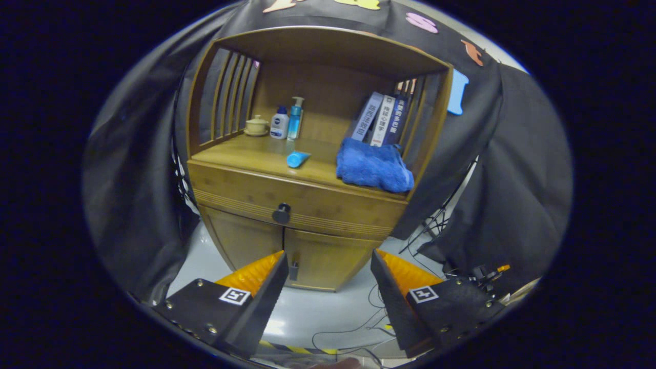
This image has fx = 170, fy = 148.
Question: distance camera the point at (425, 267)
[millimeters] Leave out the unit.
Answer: 962

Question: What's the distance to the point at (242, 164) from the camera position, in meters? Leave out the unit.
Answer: 0.331

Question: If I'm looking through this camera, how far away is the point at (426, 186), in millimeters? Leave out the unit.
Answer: 812

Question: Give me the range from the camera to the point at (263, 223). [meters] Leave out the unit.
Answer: 0.400

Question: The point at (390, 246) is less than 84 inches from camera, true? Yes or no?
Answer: yes

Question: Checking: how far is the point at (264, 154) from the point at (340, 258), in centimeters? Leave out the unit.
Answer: 41.3

